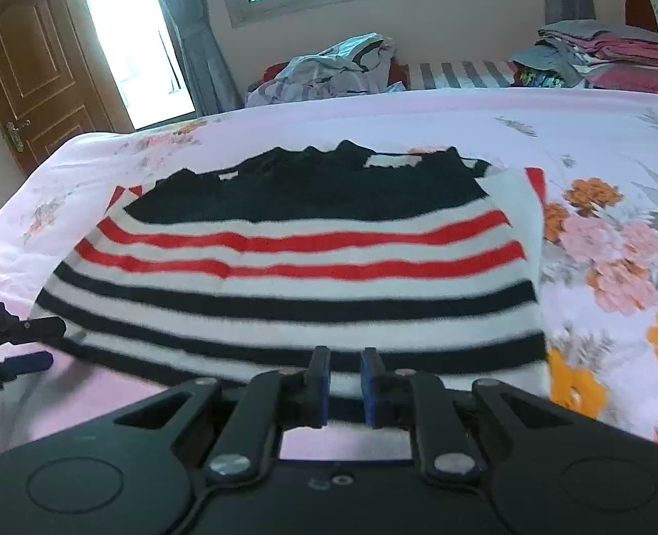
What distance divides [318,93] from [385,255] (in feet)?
3.862

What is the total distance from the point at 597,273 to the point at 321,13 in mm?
1848

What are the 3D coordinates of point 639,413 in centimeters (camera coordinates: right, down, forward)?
(16.9, 8.1, 14.5)

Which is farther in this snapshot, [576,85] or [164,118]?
[164,118]

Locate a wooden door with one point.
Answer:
(26, 55)

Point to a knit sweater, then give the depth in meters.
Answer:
[291,286], 0.269 meters

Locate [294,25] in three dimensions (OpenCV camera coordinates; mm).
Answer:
(-189, -1207, 1621)

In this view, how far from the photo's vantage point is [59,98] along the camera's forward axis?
175.9cm

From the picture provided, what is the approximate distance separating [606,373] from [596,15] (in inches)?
78.62

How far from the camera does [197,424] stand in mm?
73

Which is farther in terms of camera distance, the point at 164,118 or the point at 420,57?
the point at 164,118

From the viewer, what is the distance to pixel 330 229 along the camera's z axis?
0.999ft

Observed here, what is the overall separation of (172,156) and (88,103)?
2.185 m

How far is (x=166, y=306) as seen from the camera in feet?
0.937

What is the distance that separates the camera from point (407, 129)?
1.410 ft

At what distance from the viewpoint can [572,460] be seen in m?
0.050

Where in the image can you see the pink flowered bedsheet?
(633, 276)

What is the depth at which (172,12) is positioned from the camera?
151.1cm

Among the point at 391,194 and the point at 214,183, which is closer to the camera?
the point at 391,194

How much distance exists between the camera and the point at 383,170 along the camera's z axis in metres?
0.365
